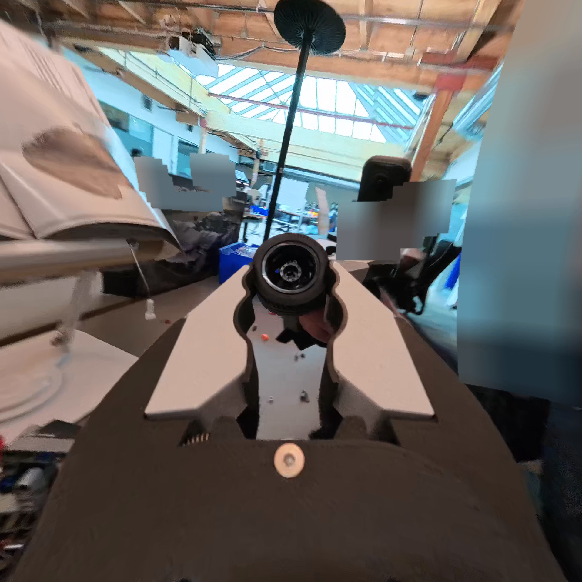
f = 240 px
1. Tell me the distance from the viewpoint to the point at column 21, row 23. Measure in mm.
4489
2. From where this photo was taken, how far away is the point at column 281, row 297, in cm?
12.5
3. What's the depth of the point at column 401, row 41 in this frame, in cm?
327.2
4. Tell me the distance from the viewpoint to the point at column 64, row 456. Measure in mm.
124
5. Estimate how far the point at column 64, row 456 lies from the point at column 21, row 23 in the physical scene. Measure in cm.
821.7
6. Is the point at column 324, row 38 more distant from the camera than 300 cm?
nope
